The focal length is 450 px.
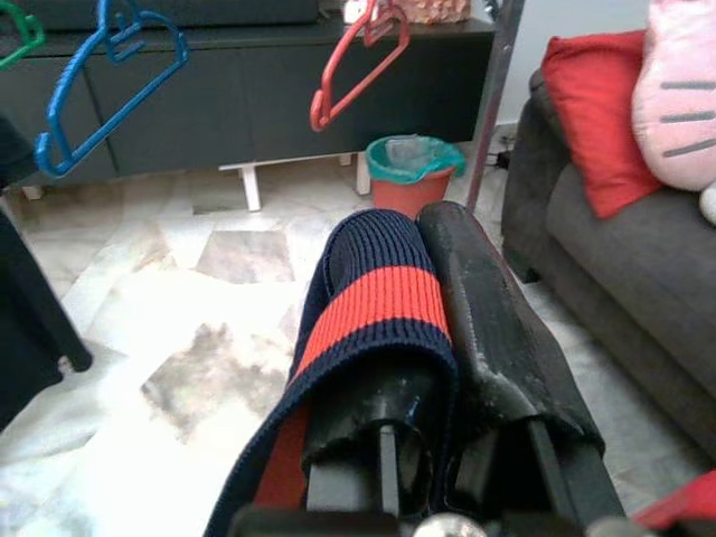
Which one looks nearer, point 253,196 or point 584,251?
point 584,251

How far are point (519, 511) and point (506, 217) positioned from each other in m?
1.230

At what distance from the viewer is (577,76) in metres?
0.876

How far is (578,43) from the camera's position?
0.860 metres

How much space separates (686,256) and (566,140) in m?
0.343

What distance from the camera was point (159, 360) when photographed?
1023mm

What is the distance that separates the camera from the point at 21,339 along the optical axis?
81.1 cm

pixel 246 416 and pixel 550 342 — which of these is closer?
pixel 550 342

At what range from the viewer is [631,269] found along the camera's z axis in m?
0.839

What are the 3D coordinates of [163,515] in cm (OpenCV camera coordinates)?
(-33.5, 43.4, 77.6)

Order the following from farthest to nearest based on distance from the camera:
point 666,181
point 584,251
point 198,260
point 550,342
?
1. point 198,260
2. point 584,251
3. point 666,181
4. point 550,342

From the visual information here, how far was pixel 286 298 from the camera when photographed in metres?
1.188

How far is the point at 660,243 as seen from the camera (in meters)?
0.792

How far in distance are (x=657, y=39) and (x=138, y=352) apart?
1.199m

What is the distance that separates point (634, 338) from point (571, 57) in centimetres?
56.4

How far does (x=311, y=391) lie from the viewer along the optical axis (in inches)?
3.05

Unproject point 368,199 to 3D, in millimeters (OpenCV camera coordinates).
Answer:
(36, -222, 1565)

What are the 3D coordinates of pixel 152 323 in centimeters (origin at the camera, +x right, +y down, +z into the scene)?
(-50.5, 14.8, 110.8)

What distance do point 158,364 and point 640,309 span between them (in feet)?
3.291

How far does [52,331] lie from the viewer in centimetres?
86.7

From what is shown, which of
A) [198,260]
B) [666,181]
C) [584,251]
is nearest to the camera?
[666,181]

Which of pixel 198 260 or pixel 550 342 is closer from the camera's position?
pixel 550 342

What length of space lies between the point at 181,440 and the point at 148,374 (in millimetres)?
195
